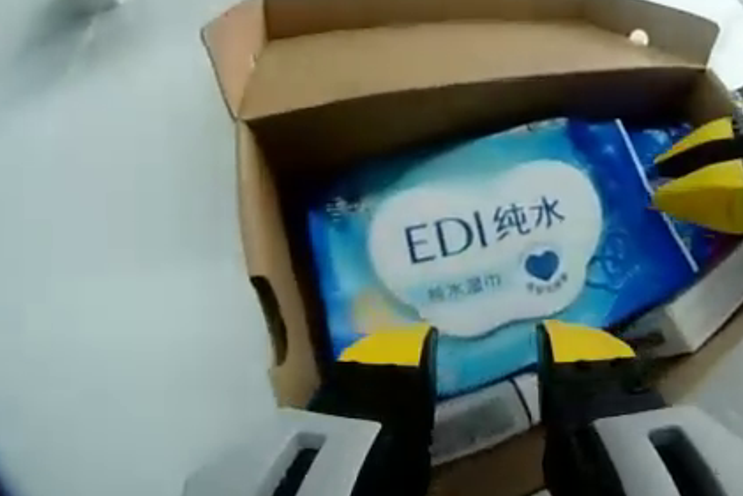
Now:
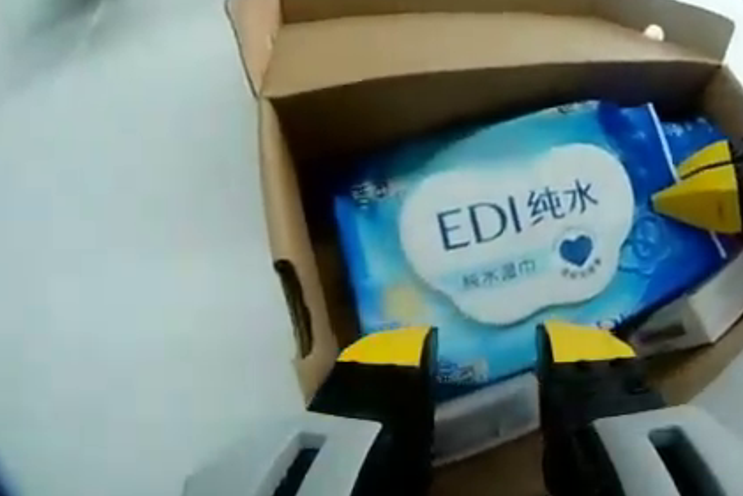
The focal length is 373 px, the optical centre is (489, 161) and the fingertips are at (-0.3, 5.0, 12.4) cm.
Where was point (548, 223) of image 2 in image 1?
[514, 238]
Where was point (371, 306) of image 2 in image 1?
[341, 317]
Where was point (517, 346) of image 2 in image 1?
[486, 358]
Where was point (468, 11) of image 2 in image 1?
[451, 23]
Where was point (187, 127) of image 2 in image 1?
[175, 145]
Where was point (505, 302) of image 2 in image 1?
[470, 316]
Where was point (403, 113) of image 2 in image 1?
[378, 130]
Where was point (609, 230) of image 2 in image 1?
[576, 246]
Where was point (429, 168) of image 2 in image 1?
[399, 185]
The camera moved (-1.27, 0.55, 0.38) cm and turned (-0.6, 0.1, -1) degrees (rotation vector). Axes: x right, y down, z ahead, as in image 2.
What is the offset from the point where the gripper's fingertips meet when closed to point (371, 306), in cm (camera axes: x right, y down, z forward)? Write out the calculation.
Match in image 1: (341, 317)
Lens distortion: too large to triangulate
Depth ≈ 14.2 cm
Right of the camera ≈ -4.9 cm
Down from the camera ≈ 6.1 cm
From the fingertips = (right, down, depth) - fingertips = (-4.9, 6.1, 14.2) - (-0.3, 5.0, 12.4) = (-4.6, 1.1, 1.8) cm
Between the fingers? no
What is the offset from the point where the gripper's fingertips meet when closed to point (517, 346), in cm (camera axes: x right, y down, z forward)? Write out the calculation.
Match in image 1: (486, 358)
Lens distortion: too large to triangulate
Depth ≈ 15.1 cm
Right of the camera ≈ 1.3 cm
Down from the camera ≈ 8.3 cm
From the fingertips = (right, down, depth) - fingertips = (1.3, 8.3, 15.1) - (-0.3, 5.0, 12.4) = (1.6, 3.3, 2.7) cm
Between the fingers? no
